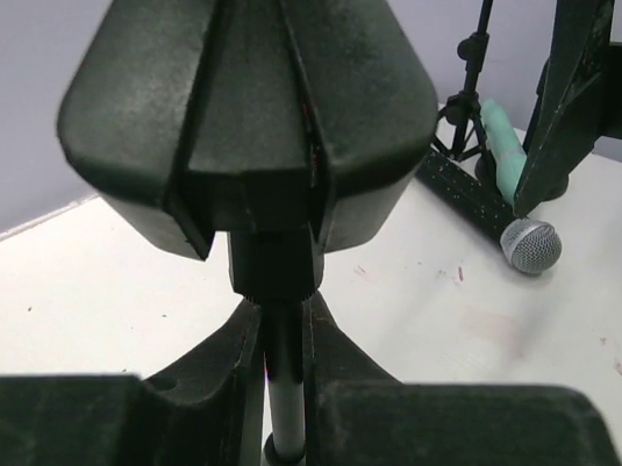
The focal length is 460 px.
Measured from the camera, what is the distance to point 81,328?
0.395 m

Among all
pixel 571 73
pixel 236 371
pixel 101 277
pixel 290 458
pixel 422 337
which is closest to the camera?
pixel 236 371

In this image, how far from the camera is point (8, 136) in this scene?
0.472 meters

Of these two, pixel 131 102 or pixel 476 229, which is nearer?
pixel 131 102

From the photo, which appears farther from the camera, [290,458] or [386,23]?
[290,458]

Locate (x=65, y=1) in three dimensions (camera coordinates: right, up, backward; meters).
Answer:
(-0.249, 0.234, -0.460)

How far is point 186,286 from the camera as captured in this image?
435mm

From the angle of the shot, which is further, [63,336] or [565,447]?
[63,336]

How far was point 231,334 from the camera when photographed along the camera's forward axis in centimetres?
10.4

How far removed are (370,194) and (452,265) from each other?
1.364 feet

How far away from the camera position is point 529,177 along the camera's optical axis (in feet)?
0.704

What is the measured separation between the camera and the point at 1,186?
1.598ft

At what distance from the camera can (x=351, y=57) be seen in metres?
0.063

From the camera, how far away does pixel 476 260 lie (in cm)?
45.9

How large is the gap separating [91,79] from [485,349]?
0.379 meters

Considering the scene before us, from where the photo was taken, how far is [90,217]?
52.1 centimetres

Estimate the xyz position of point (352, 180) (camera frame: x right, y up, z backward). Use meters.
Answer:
(0.005, 0.007, -0.058)

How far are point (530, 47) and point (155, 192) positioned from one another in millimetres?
729

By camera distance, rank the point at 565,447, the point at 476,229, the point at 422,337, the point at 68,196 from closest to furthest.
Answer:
the point at 565,447 → the point at 422,337 → the point at 476,229 → the point at 68,196

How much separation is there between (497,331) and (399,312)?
84 mm

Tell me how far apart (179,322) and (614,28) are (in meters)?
0.628

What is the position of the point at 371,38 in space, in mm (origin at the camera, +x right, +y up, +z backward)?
(8, 27, -64)

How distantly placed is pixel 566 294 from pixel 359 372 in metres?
0.410
